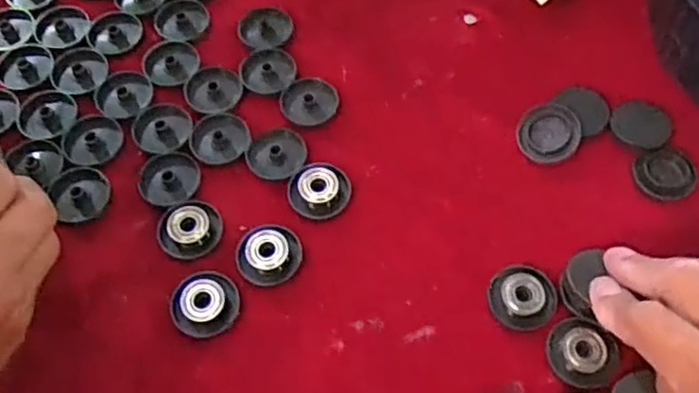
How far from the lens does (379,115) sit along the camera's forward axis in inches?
15.79

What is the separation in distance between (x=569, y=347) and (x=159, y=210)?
0.220 m

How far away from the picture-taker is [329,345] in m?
0.340

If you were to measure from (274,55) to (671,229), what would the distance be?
9.59 inches

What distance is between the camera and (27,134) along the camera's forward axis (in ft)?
1.298

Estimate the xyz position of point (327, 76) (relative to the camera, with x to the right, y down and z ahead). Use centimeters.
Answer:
(-1.3, -7.2, 41.4)

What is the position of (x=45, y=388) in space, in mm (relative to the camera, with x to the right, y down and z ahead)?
(-144, 91, 330)

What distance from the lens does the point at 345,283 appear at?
13.93 inches

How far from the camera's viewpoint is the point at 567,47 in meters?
0.420

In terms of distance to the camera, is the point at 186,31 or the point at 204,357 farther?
the point at 186,31

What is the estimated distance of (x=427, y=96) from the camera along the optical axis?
0.409m

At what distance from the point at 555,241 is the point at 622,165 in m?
0.060

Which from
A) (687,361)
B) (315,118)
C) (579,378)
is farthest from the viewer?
(315,118)

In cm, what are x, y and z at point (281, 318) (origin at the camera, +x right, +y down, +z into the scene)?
(-3.4, 6.1, 34.7)

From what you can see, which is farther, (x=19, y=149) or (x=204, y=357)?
(x=19, y=149)

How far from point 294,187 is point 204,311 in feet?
0.267

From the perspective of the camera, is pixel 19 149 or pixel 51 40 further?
pixel 51 40

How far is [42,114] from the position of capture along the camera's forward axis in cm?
40.3

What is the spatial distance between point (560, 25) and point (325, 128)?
162 mm

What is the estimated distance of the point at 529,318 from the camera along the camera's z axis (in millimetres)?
337

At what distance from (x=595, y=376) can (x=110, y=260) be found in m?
0.247

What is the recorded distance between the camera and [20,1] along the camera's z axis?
1.477 ft

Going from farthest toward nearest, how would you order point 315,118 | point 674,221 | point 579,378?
point 315,118
point 674,221
point 579,378
